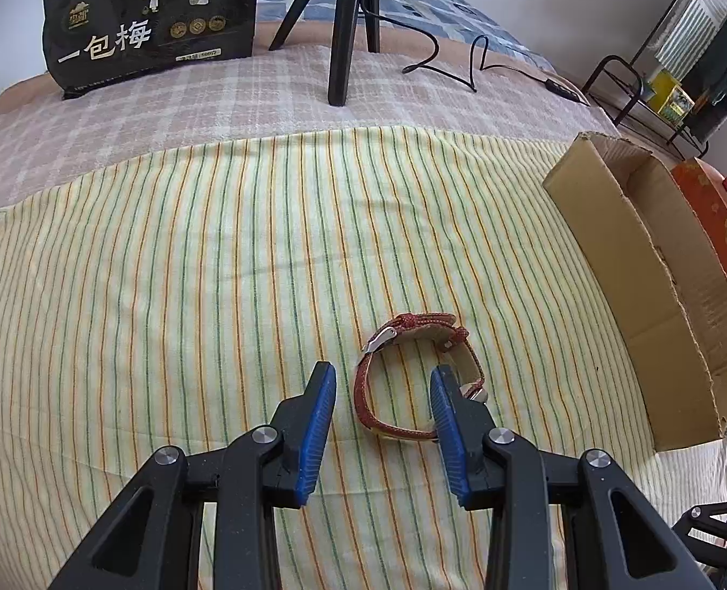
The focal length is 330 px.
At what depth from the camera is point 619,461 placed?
147 mm

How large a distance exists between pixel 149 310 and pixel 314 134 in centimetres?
15.2

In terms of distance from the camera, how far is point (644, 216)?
0.261 m

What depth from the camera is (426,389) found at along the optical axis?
149 millimetres

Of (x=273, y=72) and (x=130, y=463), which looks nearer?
(x=130, y=463)

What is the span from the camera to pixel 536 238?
0.682 ft

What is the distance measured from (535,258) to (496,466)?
170mm

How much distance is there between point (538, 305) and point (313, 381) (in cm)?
14.9

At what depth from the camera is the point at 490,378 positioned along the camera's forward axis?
6.21 inches

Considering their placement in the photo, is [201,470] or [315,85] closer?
[201,470]

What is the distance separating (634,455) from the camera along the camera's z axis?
15.0 centimetres

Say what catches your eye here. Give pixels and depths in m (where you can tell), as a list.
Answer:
- cardboard box (649, 299): 0.159 m
- black bag (154, 20)
- tripod (342, 30): 0.207 m
- watch (380, 423)
- striped cloth (165, 299): 0.142 m

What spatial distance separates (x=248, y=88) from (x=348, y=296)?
0.207 meters

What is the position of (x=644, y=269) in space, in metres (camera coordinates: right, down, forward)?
(0.183, -0.016, 0.159)

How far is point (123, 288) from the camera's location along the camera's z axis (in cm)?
13.8

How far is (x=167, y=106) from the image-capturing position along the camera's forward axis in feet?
0.665

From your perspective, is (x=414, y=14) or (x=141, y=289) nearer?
(x=141, y=289)

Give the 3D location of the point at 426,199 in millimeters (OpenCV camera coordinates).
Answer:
(40, -60, 201)
